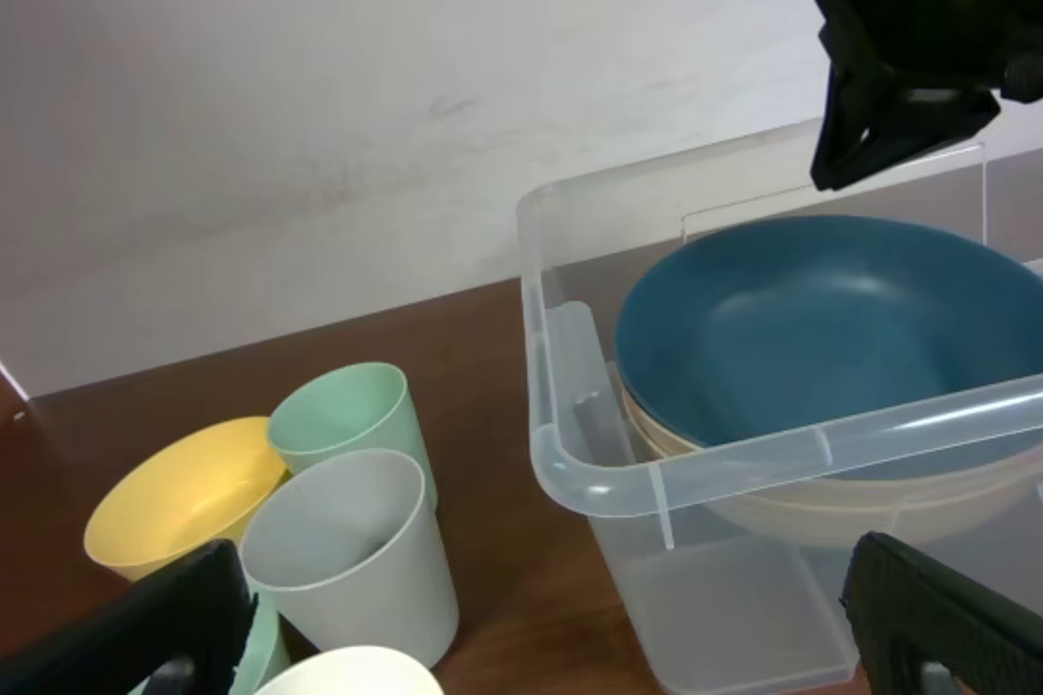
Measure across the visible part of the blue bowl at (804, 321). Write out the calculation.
Physical span ≈ 20.4 cm
Opposite edges: (616, 360), (1027, 269)
Span in pixels = √((1027 − 616)² + (360 − 269)²) = 421 px
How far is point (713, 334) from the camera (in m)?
0.371
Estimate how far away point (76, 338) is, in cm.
63.0
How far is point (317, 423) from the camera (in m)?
0.355
